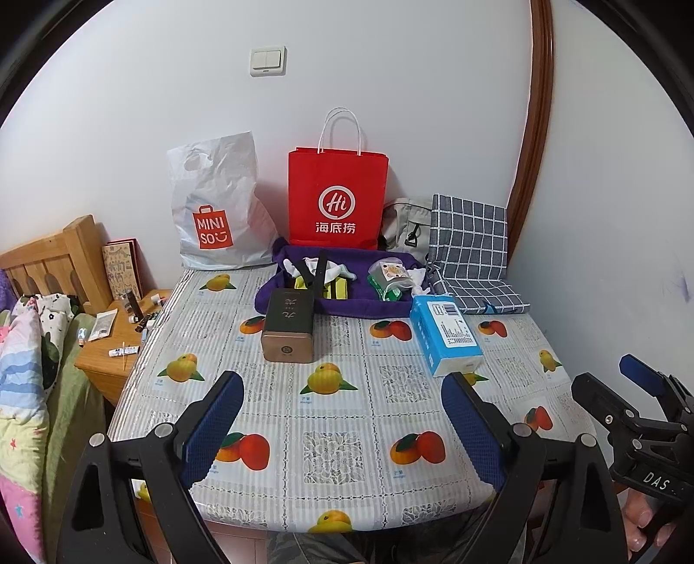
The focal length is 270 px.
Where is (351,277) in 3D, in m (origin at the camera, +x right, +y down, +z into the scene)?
(0.020, -0.052, 0.589)

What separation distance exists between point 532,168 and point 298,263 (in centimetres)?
79.0

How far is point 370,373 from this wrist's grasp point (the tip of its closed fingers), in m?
0.313

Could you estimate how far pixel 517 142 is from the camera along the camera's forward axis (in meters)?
0.612

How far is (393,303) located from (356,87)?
55.3 cm

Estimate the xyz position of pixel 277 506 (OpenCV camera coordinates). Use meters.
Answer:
(-0.080, 0.250, 0.248)

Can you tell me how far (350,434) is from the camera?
13.45 inches

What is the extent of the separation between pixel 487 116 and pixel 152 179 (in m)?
1.018

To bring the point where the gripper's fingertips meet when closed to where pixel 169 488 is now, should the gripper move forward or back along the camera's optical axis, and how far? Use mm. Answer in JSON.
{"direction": "back", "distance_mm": 86}

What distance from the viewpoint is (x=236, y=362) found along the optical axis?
0.417 metres

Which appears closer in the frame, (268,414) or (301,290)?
(268,414)

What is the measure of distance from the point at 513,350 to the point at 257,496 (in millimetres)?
550

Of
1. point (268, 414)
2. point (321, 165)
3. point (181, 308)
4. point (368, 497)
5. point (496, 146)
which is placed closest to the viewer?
point (368, 497)

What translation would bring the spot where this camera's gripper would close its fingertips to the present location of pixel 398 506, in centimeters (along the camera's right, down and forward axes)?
(7.1, 22.4, 12.8)

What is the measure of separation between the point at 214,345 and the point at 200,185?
318 millimetres

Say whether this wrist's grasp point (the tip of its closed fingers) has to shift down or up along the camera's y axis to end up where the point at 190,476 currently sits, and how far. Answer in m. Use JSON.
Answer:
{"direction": "down", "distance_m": 0.017}

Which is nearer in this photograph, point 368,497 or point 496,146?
point 368,497

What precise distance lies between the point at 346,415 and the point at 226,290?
37.8cm

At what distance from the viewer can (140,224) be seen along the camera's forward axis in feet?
2.157

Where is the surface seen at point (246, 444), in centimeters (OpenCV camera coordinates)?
(-13.0, 19.5, 30.8)

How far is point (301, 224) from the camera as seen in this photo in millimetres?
627

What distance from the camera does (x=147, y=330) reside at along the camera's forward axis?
0.631 m

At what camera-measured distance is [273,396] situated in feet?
1.228

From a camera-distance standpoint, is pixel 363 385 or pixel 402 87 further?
pixel 402 87

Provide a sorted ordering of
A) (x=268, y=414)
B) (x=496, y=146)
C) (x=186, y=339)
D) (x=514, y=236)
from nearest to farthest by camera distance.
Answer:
(x=268, y=414), (x=186, y=339), (x=496, y=146), (x=514, y=236)

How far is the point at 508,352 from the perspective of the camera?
485mm

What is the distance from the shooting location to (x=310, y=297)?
468 mm
